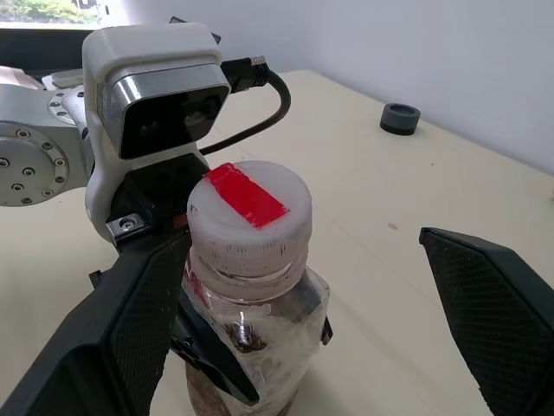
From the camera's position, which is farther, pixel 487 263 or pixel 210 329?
pixel 210 329

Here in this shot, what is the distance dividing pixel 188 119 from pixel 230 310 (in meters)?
0.08

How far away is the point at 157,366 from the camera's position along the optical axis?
0.07 metres

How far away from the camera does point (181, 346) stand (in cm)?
12.4

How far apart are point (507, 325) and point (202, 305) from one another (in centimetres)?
9.1

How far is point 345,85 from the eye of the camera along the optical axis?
0.82m

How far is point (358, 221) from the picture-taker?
391 millimetres

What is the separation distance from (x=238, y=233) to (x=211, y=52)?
72 millimetres

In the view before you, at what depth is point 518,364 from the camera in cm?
6.4

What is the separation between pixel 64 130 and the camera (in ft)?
0.63

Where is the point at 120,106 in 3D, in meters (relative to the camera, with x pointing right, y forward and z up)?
(-0.051, 0.113, 0.034)

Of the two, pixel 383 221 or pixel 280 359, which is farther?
pixel 383 221

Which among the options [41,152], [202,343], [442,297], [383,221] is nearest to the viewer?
[442,297]

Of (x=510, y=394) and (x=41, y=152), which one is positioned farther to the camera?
(x=41, y=152)

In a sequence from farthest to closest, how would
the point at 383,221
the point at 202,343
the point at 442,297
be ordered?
the point at 383,221 → the point at 202,343 → the point at 442,297

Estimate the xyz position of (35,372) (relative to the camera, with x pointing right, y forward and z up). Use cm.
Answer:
(-3.7, 5.2, -2.5)

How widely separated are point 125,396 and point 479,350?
0.243 feet

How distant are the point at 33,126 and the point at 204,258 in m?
0.15

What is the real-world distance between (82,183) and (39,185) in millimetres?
24

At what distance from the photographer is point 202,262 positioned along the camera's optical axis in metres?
0.11

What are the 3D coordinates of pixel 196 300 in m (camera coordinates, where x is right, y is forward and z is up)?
(-0.028, 0.124, -0.033)

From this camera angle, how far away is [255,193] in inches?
4.29

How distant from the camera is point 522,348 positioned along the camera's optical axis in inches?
2.50
